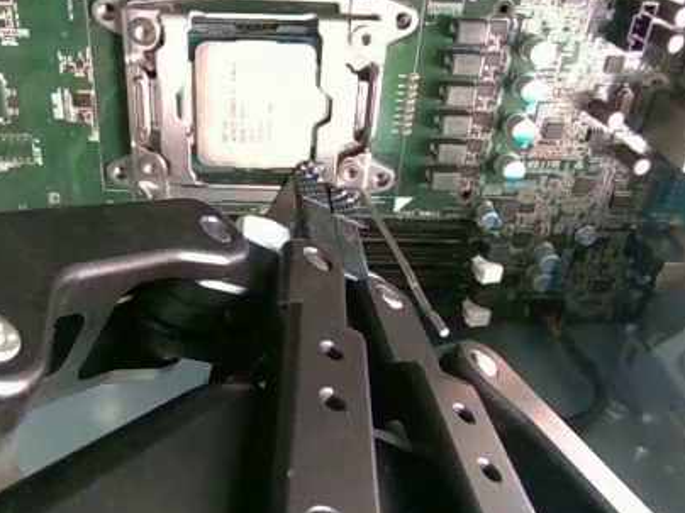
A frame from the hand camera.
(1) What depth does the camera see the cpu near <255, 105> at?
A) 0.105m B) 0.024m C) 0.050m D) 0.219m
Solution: D
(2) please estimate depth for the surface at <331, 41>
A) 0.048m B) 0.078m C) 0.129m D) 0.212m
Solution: D
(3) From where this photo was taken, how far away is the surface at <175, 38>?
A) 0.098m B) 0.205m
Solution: B
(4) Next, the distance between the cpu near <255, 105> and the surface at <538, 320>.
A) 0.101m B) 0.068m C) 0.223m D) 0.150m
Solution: D
